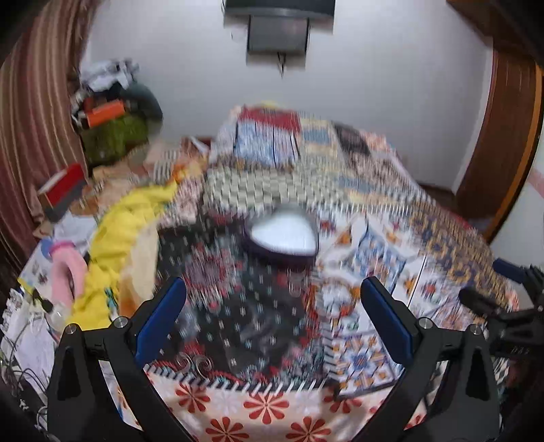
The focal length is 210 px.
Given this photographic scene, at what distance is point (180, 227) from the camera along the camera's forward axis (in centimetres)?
29.3

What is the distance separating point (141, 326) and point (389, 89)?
1.84 m

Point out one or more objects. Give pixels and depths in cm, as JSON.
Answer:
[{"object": "heart-shaped purple box", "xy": [281, 238], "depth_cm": 27.0}]

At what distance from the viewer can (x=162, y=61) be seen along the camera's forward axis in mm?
1082

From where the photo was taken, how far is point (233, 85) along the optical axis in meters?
1.28

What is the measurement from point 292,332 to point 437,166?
2284mm

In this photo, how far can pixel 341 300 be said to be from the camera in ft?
0.75

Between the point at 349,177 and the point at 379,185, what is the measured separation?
16.8cm

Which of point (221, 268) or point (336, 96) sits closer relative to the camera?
point (221, 268)

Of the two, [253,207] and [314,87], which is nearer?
[253,207]

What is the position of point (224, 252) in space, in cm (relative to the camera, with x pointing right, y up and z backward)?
(-6.3, -4.4, -26.7)

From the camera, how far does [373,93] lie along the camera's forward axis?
1.26 m

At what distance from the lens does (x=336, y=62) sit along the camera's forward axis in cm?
113.3

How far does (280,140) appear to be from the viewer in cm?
69.4

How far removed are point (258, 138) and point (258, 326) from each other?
1.937 feet

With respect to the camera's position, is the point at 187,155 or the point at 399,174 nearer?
the point at 399,174

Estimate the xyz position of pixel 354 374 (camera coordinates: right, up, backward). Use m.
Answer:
(0.080, -0.152, -0.150)

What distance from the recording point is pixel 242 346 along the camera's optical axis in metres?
0.17
